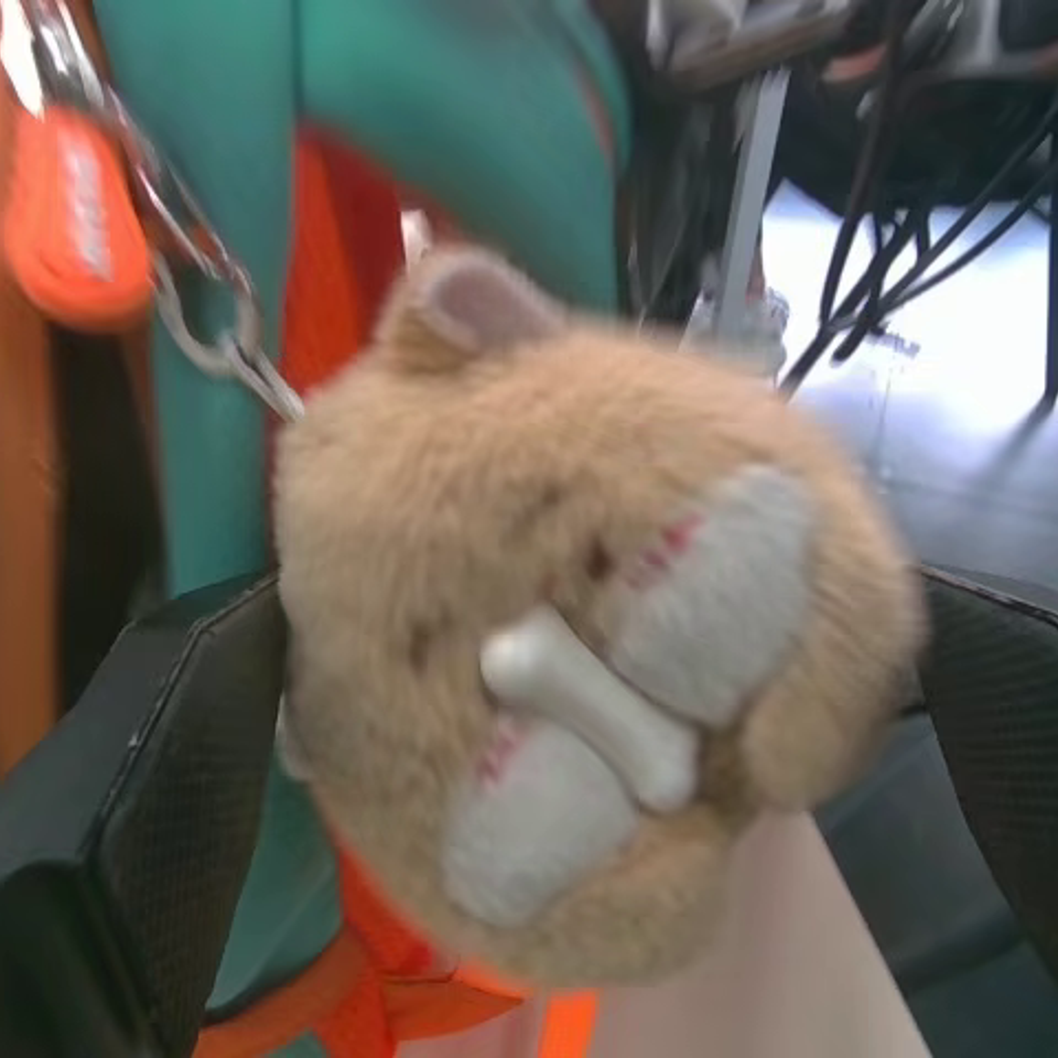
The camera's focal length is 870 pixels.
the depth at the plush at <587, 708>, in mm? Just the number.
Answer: 84
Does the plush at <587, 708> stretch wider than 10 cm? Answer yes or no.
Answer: no
